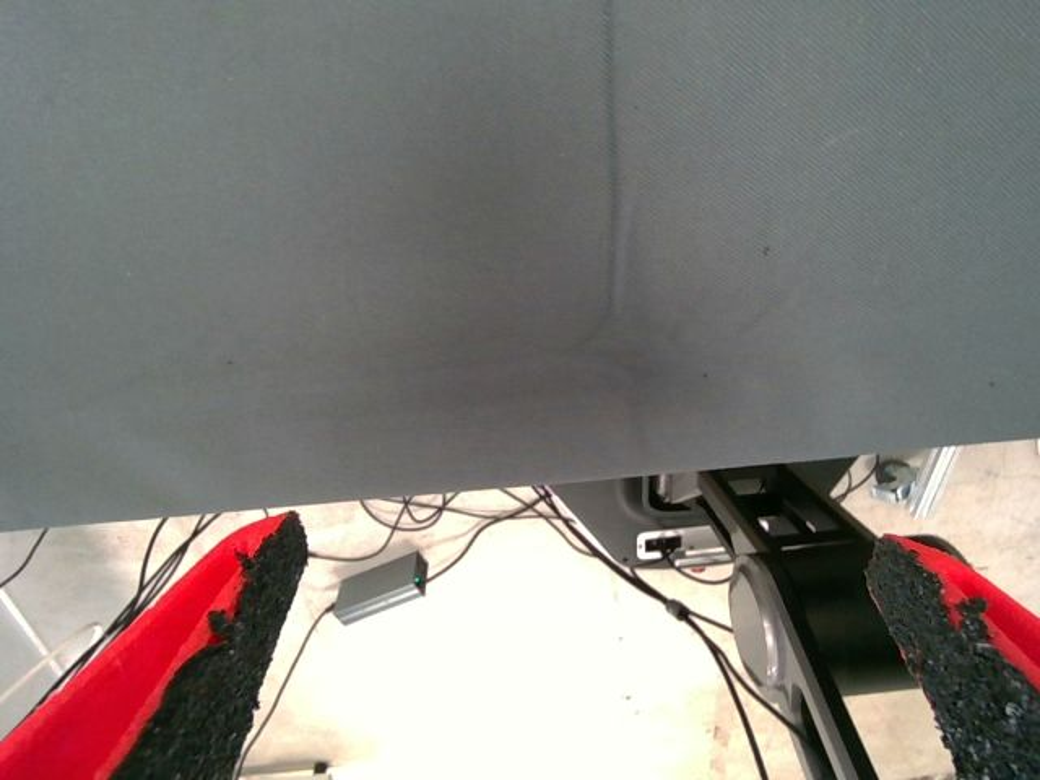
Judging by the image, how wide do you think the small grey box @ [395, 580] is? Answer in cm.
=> Roughly 9.3 centimeters.
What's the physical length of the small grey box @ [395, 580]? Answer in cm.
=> Maybe 21.9 centimeters.
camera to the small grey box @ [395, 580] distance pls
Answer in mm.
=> 1370 millimeters.
